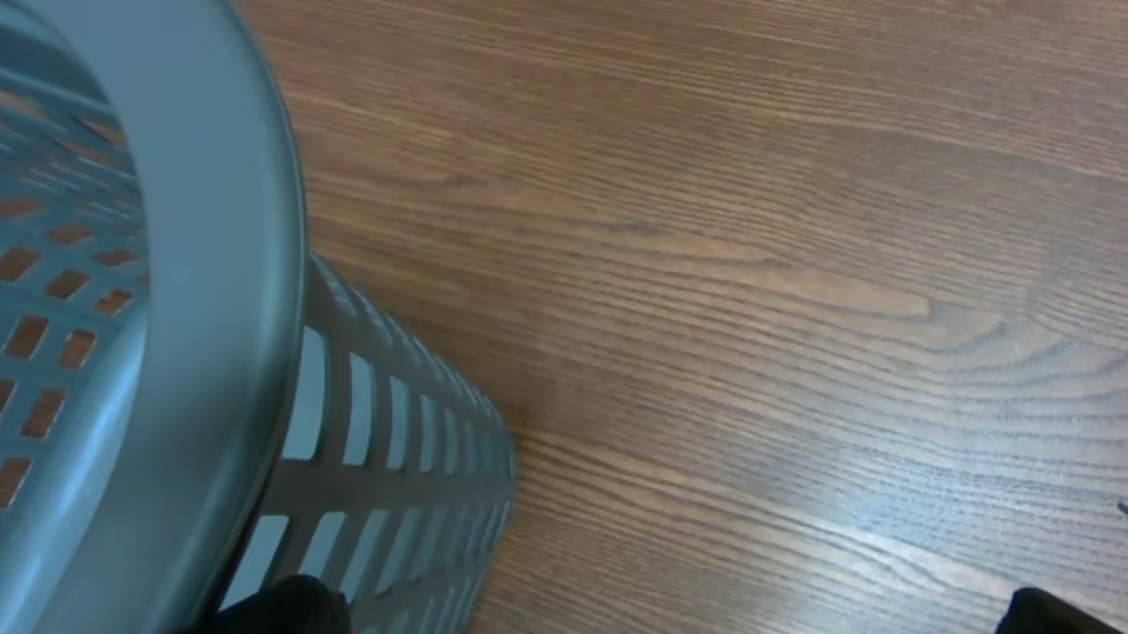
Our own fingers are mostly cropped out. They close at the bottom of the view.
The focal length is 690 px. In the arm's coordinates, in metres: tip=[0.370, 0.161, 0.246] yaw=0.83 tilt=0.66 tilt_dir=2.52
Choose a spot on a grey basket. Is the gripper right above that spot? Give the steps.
Grey basket: pixel (230, 418)
Where the gripper would land: (708, 544)
Error right in the image ≈ -0.048 m
Error up in the image ≈ 0.025 m
Image right, in the arm's axes = (cos(yaw), sin(yaw)) = (cos(0.83), sin(0.83)) = (0.675, 0.738)
Image up, in the arm's axes = (-sin(yaw), cos(yaw)) = (-0.738, 0.675)
Move = error right · image right + error up · image up = -0.048 · (0.675, 0.738) + 0.025 · (-0.738, 0.675) = (-0.051, -0.019) m
Goal = tip + move = (0.370, 0.161) + (-0.051, -0.019) = (0.319, 0.142) m
Distance to move = √((-0.051)² + (-0.019)²) = 0.054 m
Lined up (within 0.02 m)? 0.054 ≥ 0.02, so no
